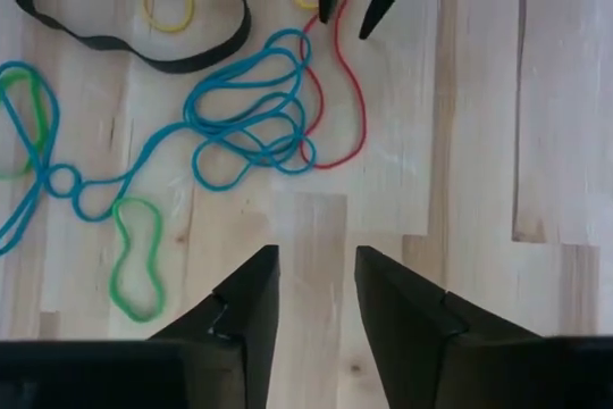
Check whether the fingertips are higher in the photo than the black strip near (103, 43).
No.

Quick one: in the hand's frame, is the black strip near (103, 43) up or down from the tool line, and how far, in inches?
Shift 2.6 in up.

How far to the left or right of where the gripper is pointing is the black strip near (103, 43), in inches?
4.8 in to the left, approximately.

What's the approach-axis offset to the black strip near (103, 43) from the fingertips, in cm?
The black strip near (103, 43) is 14.4 cm ahead.

